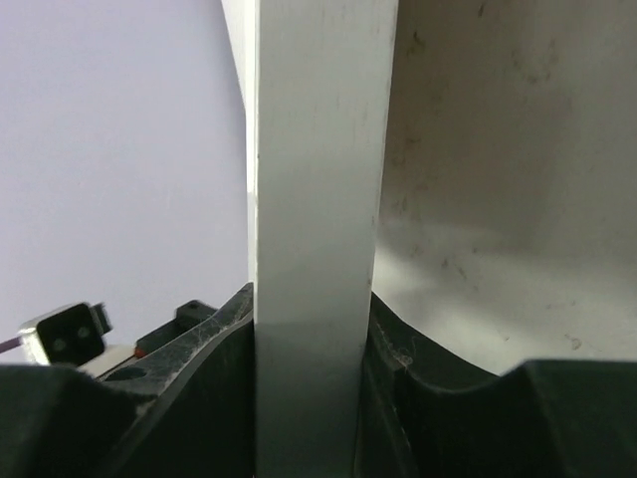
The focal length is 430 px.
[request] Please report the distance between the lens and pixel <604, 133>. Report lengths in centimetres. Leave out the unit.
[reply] 16.1
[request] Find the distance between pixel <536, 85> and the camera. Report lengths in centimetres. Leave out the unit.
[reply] 18.5
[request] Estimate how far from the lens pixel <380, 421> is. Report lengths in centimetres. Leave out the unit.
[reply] 8.4
